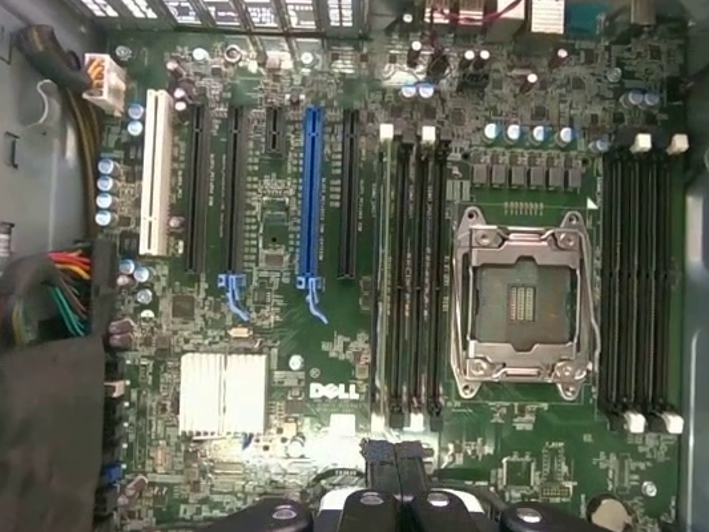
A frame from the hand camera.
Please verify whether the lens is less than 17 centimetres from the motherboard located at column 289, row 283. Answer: No.
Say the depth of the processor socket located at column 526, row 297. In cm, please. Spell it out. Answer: Twenty-eight centimetres.
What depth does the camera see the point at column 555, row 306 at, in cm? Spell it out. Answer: Twenty-eight centimetres.
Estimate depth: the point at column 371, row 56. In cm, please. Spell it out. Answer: Twenty-nine centimetres.
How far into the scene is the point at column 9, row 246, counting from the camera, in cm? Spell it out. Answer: Twenty-three centimetres.
